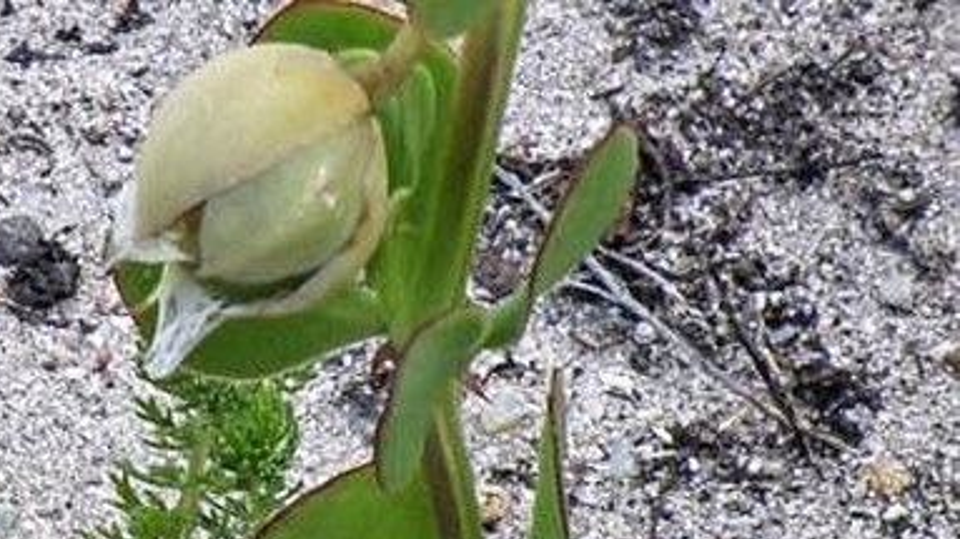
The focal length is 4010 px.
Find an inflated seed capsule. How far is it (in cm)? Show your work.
Location: (254, 191)
Edge pixels: (149, 364), (337, 61)
Apparent size = sqrt((337 - 149)^2 + (364 - 61)^2) = 357 px
Real size ≈ 1.7 cm
Depth = focal length * real size / apparent size = 4010 * 1.7 / 357 = 19.1 cm
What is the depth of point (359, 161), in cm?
19.4
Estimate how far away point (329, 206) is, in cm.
19.2
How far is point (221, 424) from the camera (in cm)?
27.2
